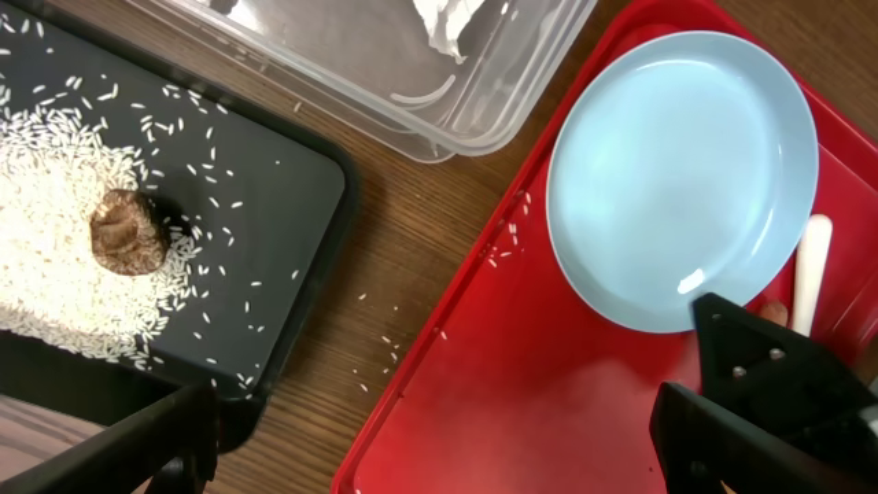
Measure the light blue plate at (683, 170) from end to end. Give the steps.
Actual size ~ 18.7 cm
Endpoints: (612, 320), (751, 43)
Size in the image = sqrt((751 - 612)**2 + (320 - 43)**2) = 310 px
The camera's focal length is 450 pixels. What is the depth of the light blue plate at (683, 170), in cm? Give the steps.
Distance = focal length * actual size / size in the image = 450 * 18.7 / 310 = 27.1 cm
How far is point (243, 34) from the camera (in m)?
0.24
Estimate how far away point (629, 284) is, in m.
0.30
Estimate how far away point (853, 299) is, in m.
0.33
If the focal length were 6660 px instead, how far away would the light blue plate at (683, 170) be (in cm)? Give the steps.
Distance = focal length * actual size / size in the image = 6660 * 18.7 / 310 = 401.7 cm
